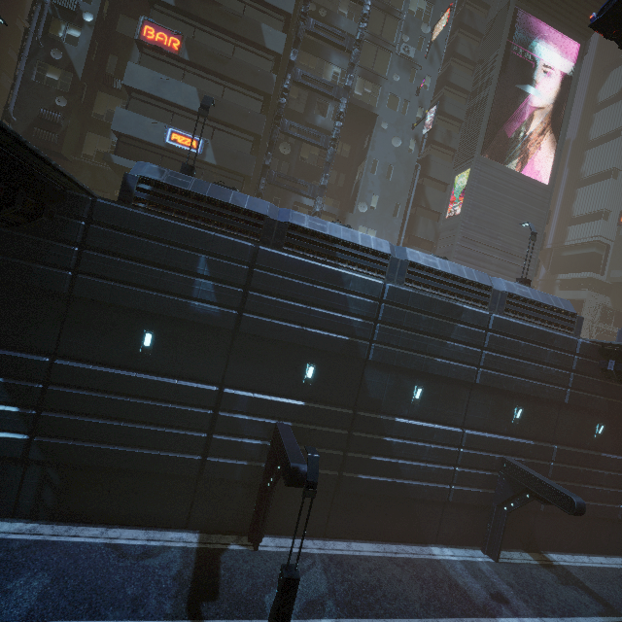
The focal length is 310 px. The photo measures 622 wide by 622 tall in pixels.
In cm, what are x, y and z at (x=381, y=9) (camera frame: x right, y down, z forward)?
(607, -2600, 2680)

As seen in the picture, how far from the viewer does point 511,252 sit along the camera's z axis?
29.3 metres

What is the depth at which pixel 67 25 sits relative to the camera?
20.2 m

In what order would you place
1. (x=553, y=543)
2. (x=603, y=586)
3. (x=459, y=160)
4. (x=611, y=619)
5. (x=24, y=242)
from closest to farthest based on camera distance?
(x=24, y=242) < (x=611, y=619) < (x=603, y=586) < (x=553, y=543) < (x=459, y=160)

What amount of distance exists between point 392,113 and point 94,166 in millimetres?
24259

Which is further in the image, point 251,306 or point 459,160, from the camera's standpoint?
point 459,160

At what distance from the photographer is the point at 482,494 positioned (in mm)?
15875

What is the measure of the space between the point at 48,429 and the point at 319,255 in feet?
40.1

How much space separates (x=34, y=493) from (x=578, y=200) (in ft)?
217

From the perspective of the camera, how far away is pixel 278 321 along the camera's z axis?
42.9 feet

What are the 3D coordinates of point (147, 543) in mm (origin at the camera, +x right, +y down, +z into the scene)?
(-6072, 8630, 11531)

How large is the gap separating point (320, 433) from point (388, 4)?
3472cm

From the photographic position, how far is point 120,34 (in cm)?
2219

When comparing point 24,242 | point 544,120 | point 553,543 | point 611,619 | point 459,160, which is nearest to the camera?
point 24,242

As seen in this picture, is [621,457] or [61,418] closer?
[61,418]

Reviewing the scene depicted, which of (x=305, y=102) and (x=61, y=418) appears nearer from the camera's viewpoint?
(x=61, y=418)

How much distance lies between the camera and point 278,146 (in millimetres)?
25172

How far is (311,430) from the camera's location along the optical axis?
1354cm

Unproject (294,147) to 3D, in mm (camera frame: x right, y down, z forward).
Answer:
(-1315, -13427, 25500)

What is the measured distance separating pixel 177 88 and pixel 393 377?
22.6 metres

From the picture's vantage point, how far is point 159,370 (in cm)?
1217

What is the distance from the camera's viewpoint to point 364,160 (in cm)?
2814

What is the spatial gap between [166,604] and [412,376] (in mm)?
12207
